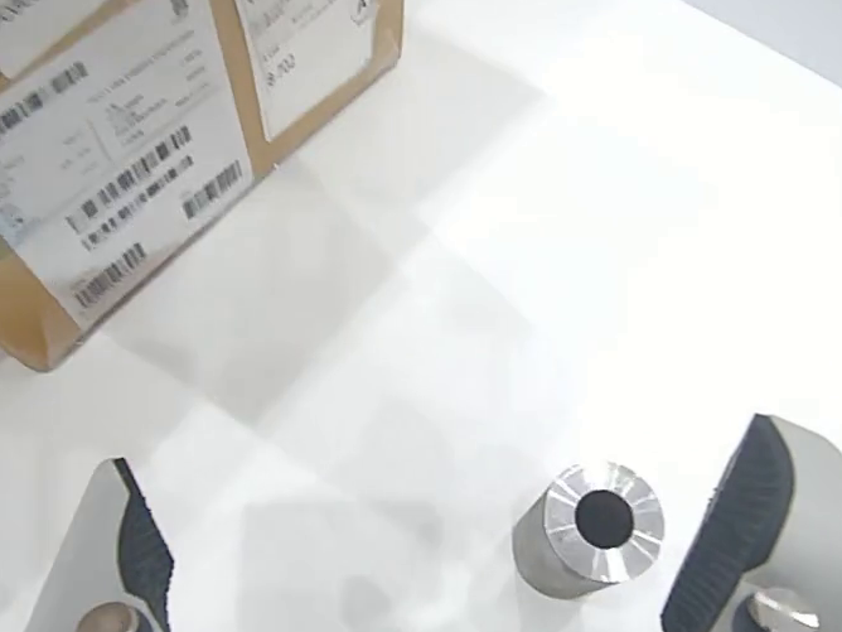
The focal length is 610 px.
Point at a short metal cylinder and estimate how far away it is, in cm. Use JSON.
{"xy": [596, 525], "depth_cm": 18.3}
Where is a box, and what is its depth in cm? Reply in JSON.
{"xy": [42, 25], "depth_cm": 15.9}
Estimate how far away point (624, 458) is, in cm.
24.4
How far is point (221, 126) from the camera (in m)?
0.235
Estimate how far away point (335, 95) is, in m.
0.281
